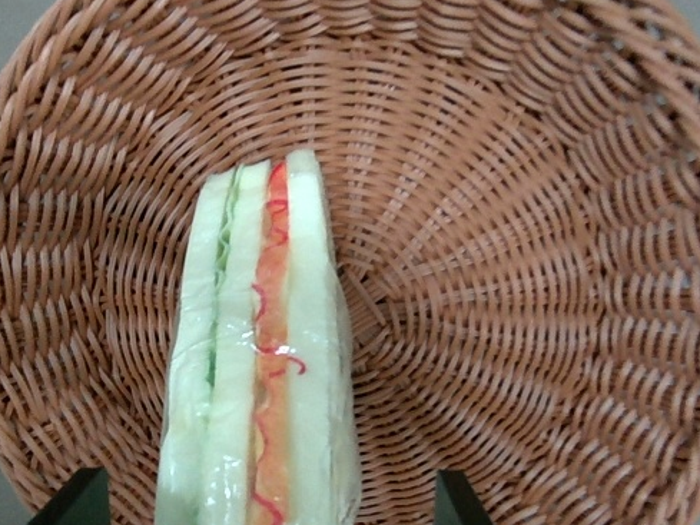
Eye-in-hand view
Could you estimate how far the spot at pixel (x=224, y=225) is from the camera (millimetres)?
Around 193 mm

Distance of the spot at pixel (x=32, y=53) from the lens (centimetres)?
Around 18.5 cm

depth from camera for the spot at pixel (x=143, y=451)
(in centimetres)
Around 24.7 cm

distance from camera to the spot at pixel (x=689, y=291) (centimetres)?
Around 20.0 cm

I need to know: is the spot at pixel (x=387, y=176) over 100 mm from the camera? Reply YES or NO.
YES

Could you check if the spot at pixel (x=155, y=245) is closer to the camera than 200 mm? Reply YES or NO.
NO

